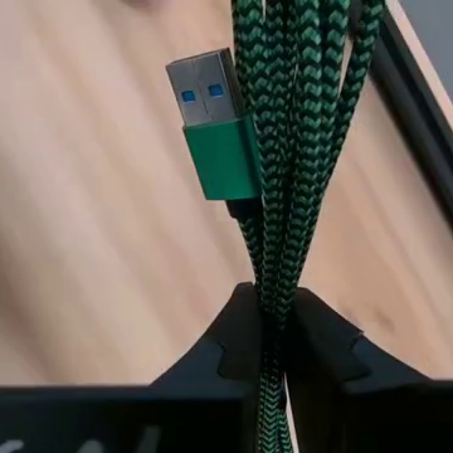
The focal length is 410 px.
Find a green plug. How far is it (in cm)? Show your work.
Location: (212, 126)
Edge pixels: (198, 55), (238, 198)
Span in the image = sqrt((238 - 198)**2 + (198 - 55)**2) = 148 px
Real span ~ 2.9 cm
Depth = focal length * real span / span in the image = 410 * 2.9 / 148 = 8.0 cm
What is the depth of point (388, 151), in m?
0.26
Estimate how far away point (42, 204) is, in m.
0.24
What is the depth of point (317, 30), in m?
0.07
